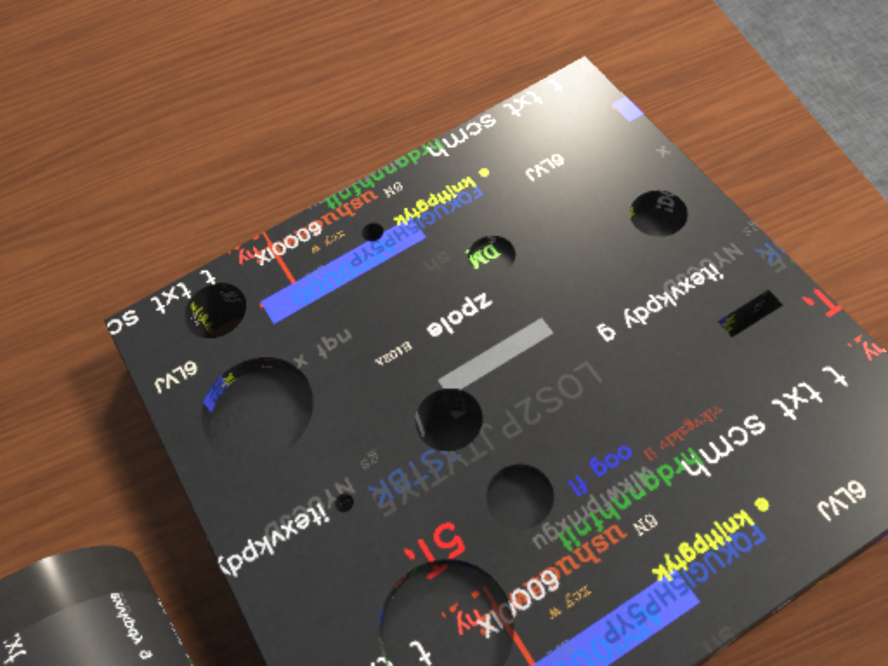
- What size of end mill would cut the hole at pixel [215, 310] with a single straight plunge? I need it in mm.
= 21
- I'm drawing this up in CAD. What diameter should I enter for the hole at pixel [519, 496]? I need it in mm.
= 19
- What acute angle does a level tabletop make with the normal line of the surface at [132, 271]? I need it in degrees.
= 90
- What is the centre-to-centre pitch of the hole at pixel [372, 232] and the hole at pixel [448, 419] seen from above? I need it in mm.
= 73
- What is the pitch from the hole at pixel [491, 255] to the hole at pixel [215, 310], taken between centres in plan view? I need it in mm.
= 91
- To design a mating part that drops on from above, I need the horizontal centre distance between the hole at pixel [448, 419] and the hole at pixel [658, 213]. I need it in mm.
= 96
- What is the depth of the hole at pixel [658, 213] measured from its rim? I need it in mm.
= 10
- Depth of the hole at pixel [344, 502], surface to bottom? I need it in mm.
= 7
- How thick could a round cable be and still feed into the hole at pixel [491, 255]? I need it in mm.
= 15
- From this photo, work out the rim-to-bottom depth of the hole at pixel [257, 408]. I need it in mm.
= 7
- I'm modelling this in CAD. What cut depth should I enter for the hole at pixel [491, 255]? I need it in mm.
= 4
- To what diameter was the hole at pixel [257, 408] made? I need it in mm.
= 35
